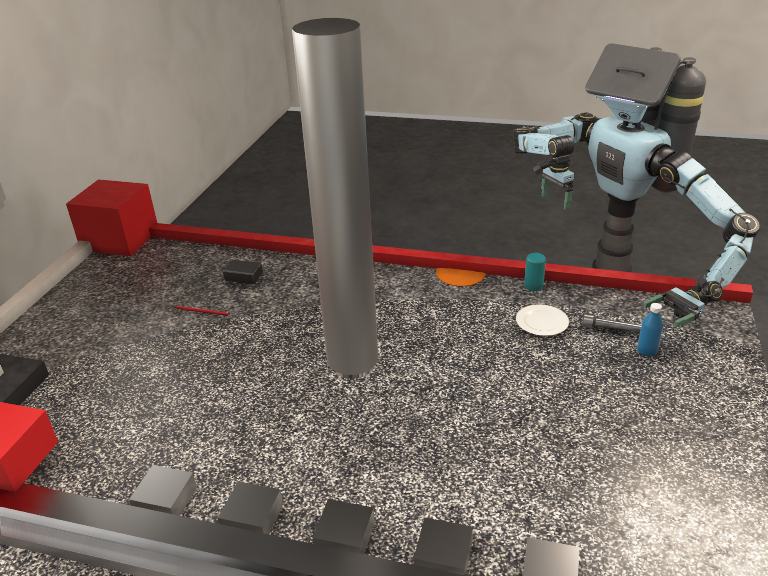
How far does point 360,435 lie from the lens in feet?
6.905

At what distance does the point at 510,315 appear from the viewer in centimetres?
256.0

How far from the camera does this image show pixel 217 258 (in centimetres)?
295.9

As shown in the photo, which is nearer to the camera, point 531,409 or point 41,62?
point 531,409

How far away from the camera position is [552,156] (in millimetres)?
2547

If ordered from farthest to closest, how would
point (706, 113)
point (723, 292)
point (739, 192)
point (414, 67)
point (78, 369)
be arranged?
point (414, 67) > point (706, 113) > point (739, 192) > point (723, 292) > point (78, 369)

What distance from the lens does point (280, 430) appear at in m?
2.134

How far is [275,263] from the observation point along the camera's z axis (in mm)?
2910

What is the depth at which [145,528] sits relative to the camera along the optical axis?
176.4 centimetres

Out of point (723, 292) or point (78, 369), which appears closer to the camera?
point (78, 369)

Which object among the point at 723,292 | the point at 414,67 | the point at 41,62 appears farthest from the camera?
the point at 414,67

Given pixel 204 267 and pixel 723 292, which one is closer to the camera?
pixel 723 292

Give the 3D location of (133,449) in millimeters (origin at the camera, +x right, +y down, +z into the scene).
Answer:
(-722, 465, 2093)

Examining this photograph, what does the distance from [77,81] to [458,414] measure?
9.524 feet

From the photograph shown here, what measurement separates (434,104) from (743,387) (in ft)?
15.079

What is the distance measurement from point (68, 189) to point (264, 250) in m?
1.528

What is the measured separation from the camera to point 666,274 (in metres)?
4.172

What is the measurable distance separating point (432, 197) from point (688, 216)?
1.688 m

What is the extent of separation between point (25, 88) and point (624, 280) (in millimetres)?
2893

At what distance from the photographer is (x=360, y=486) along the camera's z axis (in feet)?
6.392

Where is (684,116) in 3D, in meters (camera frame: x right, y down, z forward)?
(1.106, -0.631, 2.674)

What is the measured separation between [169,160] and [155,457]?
3.145m

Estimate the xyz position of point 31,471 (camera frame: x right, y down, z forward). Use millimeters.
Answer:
(-934, 486, 1925)
